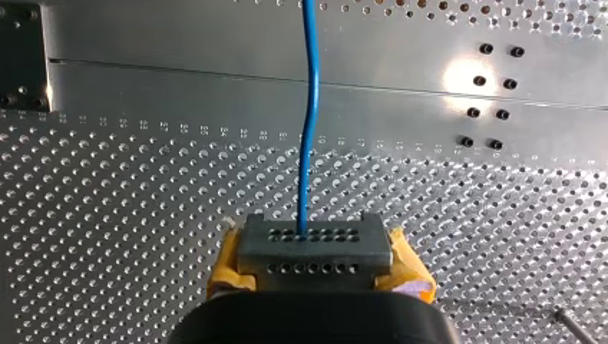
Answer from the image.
What's the distance to the surface at <148, 284> from the camera position, in cm? Roughly is fine. Answer in a sentence.
The surface at <148, 284> sits 49 cm from the camera.

Estimate how far from the lens the surface at <459, 215> is. Give it in cm. Roughly is fine. Answer in a sentence.
The camera is separated from the surface at <459, 215> by 47 cm.

What's the camera's distance to the surface at <75, 308>, in cm? Roughly is fine. Answer in a sentence.
The depth of the surface at <75, 308> is 50 cm.

Checking: how far is the surface at <462, 242> from my camera right now, in cm? Roughly is fine. Answer in a sentence.
The range from the camera to the surface at <462, 242> is 48 cm.

How far from the camera would you say the surface at <63, 221> is, in cm? Roughly is fine. Answer in a sentence.
Seen from the camera, the surface at <63, 221> lies at a depth of 47 cm.

Tell me the distance from the viewpoint to the surface at <425, 123>. Give it in cm. Roughly is fine. Answer in a sentence.
From the viewpoint of this photo, the surface at <425, 123> is 44 cm away.

